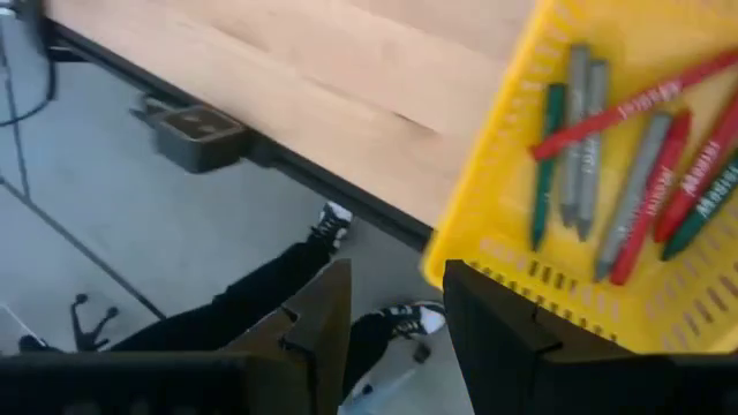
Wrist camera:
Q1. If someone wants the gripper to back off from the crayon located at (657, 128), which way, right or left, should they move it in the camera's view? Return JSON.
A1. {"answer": "left"}

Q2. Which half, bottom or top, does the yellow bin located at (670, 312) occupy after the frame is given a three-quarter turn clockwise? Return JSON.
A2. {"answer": "top"}

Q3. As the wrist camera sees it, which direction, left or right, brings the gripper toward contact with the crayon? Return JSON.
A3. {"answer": "right"}

